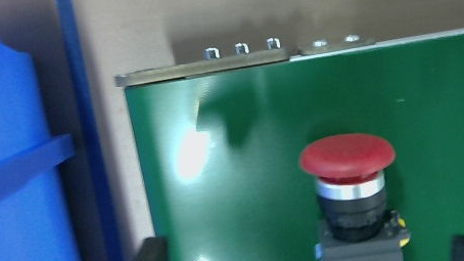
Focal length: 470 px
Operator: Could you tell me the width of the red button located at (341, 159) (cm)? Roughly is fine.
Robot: 2
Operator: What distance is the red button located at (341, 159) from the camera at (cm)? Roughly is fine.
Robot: 21
